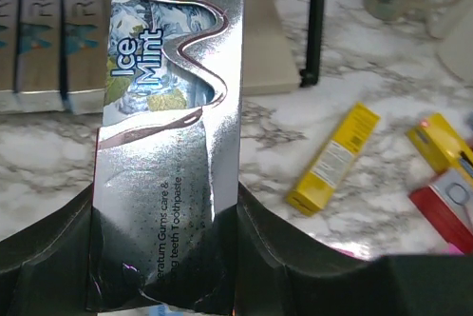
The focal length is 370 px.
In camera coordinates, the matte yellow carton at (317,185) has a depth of 43.3 cm.
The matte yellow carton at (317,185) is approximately 3.9 cm in width.
